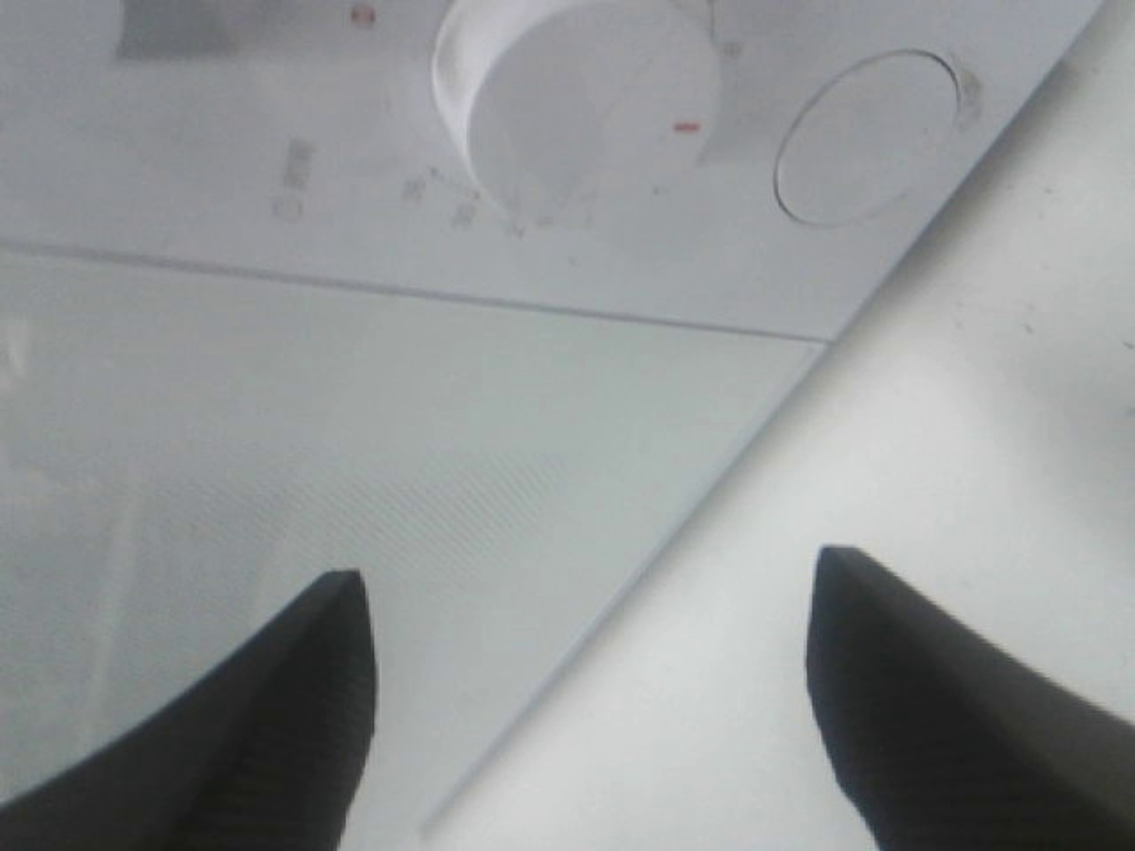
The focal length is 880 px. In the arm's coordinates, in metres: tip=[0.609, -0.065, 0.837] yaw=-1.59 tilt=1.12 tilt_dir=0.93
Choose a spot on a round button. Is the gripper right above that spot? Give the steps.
Round button: pixel (868, 132)
Going straight down, the gripper lands at: (1022, 606)
Offset right in the image ≈ 0.014 m, after correcting for the viewing angle (in raw pixels, the point is left of the landing spot)
Offset up in the image ≈ 0.079 m
Image right, in the arm's axes = (cos(yaw), sin(yaw)) = (cos(-1.59), sin(-1.59)) = (-0.019, -1.000)
Image up, in the arm's axes = (-sin(yaw), cos(yaw)) = (1.000, -0.019)
Move = offset right · image right + offset up · image up = 0.014 · (-0.019, -1.000) + 0.079 · (1.000, -0.019) = (0.079, -0.016) m
New position = tip + move = (0.609, -0.065) + (0.079, -0.016) = (0.688, -0.081) m
Distance to move = √(0.079² + (-0.016)²) = 0.081 m
Lined up (within 0.02 m)? 0.081 ≥ 0.02, so no
